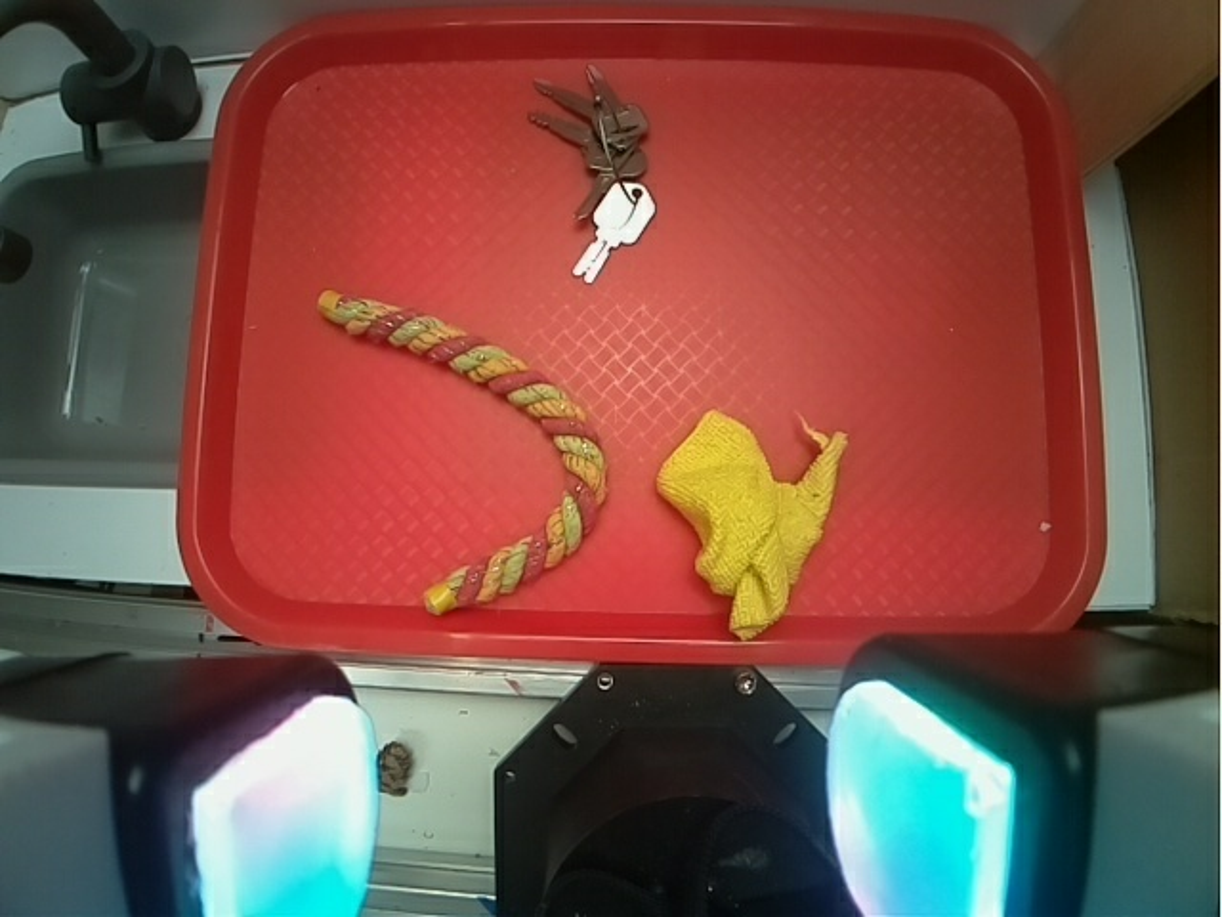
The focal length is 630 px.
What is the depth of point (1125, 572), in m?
0.285
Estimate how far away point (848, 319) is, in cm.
29.0
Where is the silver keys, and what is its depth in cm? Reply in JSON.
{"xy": [602, 153], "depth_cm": 29.9}
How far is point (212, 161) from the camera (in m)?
0.298
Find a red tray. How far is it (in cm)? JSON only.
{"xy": [917, 247], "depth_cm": 29.3}
